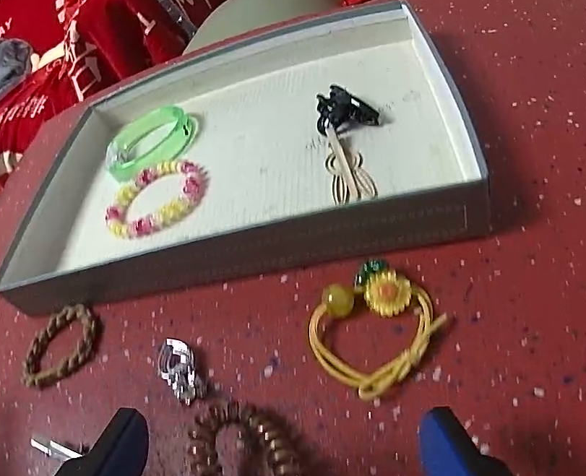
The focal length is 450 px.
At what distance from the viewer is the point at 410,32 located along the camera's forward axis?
0.315 metres

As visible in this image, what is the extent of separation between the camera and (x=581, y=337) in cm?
14.5

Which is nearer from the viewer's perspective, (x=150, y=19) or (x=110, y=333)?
(x=110, y=333)

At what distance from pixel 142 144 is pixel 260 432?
269mm

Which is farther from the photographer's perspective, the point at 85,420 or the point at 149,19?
the point at 149,19

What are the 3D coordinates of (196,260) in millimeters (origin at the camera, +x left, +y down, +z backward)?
(46, 10, -209)

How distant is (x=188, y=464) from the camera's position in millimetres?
167

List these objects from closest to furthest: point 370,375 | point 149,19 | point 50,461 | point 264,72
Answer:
point 370,375
point 50,461
point 264,72
point 149,19

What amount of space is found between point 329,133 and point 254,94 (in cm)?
10.8

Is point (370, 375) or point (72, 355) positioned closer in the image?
point (370, 375)

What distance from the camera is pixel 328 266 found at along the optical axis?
0.685ft

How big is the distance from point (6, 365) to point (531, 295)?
314 mm

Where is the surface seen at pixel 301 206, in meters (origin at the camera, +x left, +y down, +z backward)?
(-0.005, -0.016, -0.235)

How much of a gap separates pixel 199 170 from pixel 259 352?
0.454ft

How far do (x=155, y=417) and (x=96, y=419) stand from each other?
0.127 ft

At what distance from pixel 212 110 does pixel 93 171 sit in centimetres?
11.7

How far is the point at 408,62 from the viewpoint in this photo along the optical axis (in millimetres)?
299

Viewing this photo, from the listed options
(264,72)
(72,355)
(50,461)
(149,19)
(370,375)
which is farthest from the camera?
(149,19)

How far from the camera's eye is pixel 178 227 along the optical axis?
0.850ft

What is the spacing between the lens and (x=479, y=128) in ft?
0.776

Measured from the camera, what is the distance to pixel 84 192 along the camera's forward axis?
0.339m

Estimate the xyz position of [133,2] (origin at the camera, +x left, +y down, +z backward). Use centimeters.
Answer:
(28.4, -44.3, -69.9)

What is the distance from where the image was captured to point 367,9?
308 millimetres
